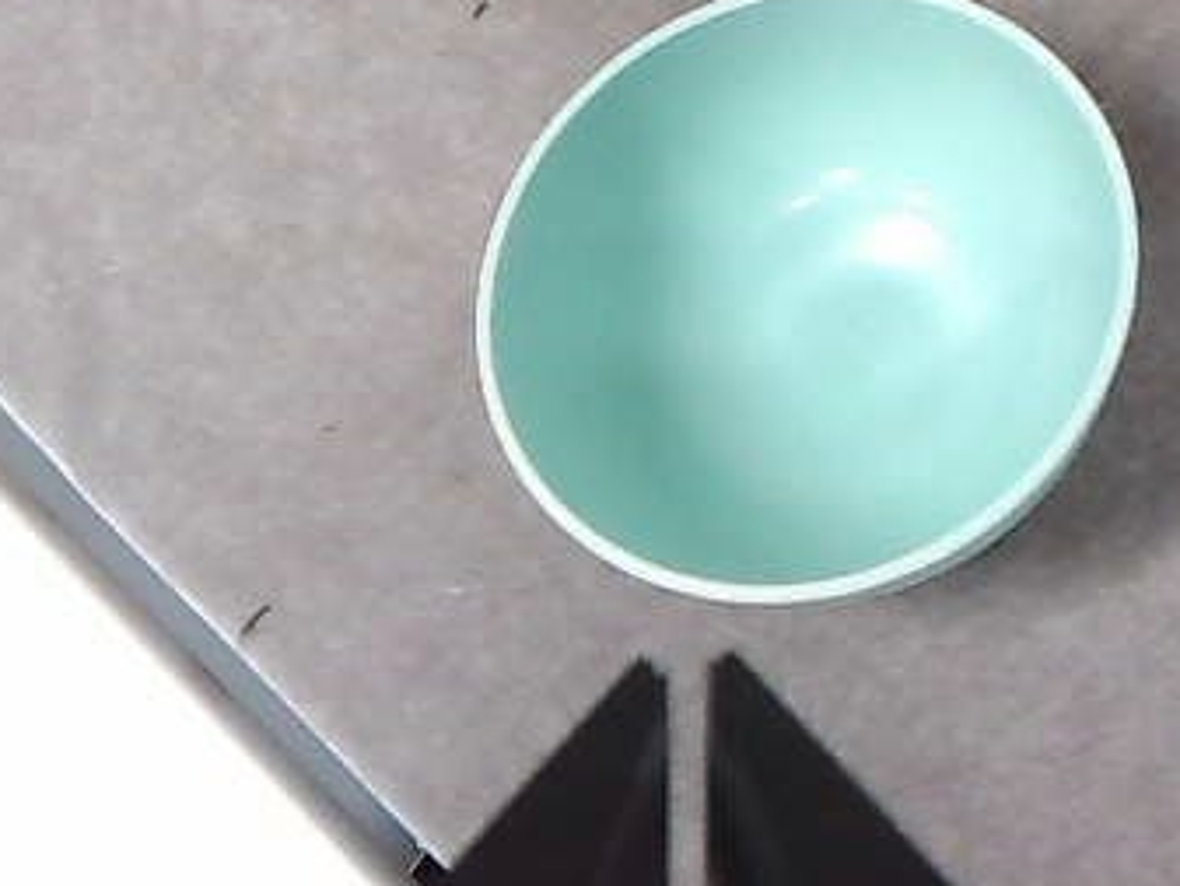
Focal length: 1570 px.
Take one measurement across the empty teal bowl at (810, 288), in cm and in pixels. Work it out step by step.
Real span ≈ 12.3 cm
Opposite edges: (481, 292), (1136, 292)
Apparent span = 1136 − 481 = 655 px
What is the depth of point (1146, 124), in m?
0.327
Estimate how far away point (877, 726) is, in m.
0.299
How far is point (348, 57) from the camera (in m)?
0.403
